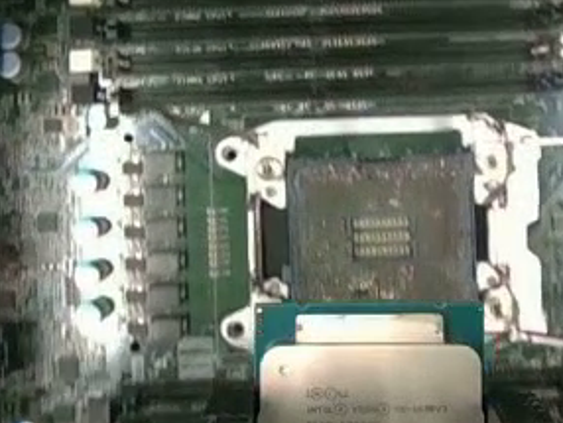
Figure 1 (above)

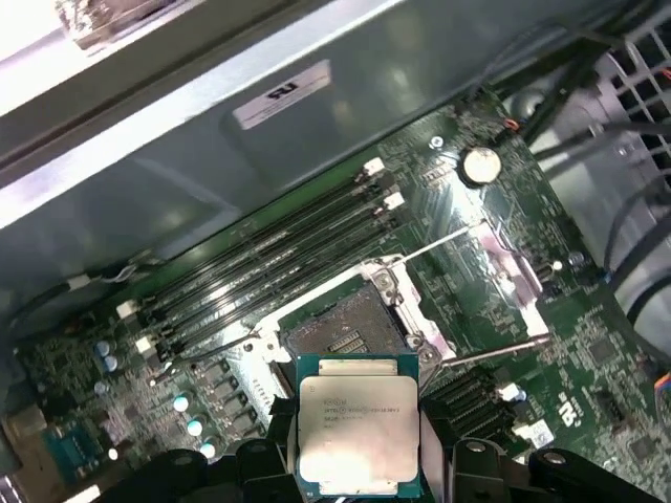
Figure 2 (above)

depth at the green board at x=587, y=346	23.0cm.
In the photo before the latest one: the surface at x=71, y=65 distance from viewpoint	23.3cm.
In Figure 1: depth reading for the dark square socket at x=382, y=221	24.6cm.
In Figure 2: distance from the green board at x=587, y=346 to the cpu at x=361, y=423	15.5cm.
